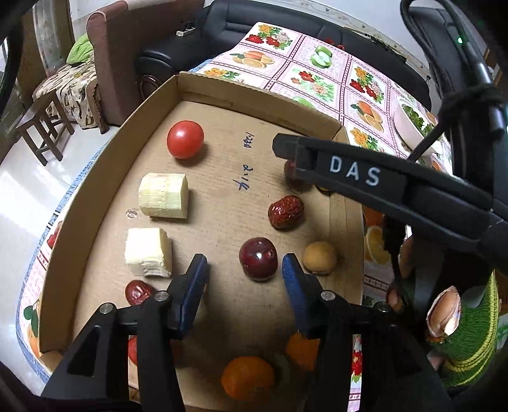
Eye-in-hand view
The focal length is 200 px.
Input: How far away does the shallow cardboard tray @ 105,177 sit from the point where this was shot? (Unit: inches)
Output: ~5 in
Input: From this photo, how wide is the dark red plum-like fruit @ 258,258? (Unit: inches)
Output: ~1 in
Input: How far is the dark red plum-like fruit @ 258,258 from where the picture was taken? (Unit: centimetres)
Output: ~12 cm
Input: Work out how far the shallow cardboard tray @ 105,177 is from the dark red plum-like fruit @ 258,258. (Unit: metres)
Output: ~0.13 m
